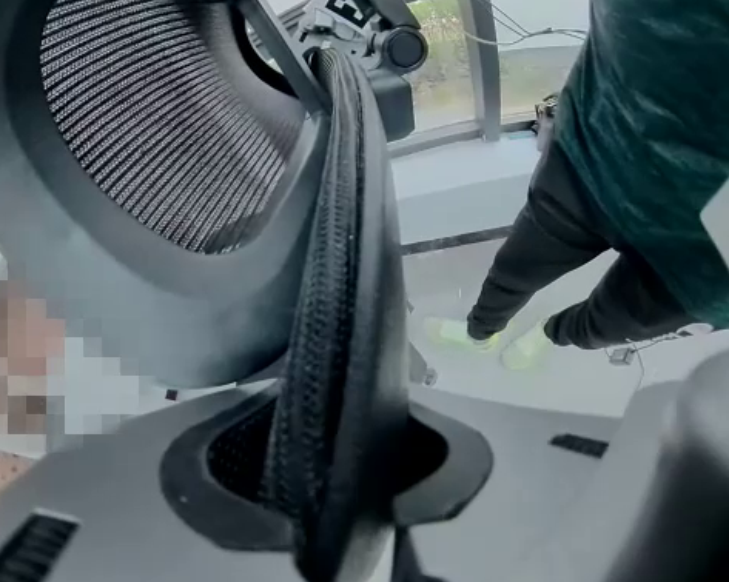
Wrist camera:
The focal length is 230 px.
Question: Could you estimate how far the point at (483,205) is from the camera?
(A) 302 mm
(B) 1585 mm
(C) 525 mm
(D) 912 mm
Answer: D

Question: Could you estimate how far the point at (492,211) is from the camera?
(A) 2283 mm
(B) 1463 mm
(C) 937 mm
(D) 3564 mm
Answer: C

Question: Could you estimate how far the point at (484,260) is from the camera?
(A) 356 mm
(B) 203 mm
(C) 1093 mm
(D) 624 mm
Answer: C

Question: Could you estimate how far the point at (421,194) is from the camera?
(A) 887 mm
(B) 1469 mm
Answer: A

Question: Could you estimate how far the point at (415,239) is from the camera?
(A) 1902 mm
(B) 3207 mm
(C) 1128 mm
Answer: C

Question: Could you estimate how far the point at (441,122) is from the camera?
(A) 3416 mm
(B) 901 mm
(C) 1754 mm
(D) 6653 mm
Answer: B

